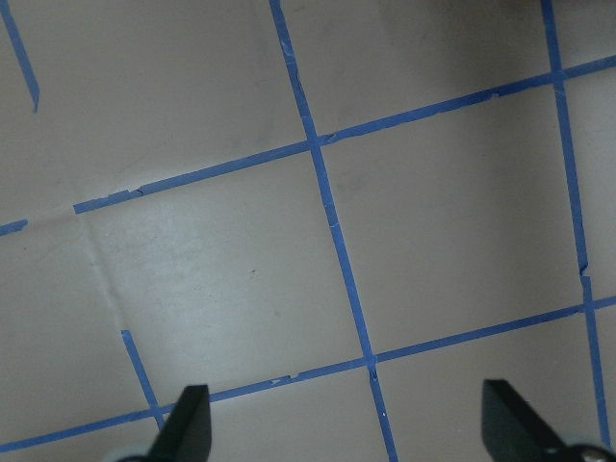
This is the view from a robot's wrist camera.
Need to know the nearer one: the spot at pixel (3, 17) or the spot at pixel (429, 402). the spot at pixel (3, 17)
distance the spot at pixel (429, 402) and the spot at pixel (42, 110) 49.8 centimetres
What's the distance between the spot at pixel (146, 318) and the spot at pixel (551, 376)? 44.1 centimetres
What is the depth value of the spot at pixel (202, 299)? 46.9 centimetres
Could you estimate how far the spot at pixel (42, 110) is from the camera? 42.7 centimetres
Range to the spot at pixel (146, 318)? 47.4 centimetres
